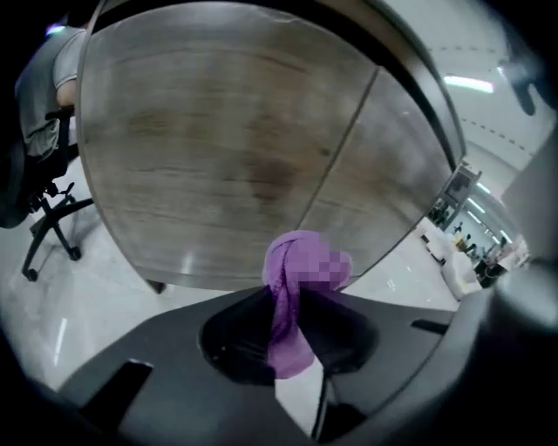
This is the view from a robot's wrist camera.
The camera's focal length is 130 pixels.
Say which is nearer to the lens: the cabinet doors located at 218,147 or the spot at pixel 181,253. The cabinet doors located at 218,147
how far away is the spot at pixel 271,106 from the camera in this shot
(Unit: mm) 101 mm
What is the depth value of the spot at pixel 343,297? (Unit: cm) 6.6 cm
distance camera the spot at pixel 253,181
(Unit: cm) 15.2 cm
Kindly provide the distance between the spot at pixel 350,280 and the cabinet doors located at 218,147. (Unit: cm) 58.6 cm
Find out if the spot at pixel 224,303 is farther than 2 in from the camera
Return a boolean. True
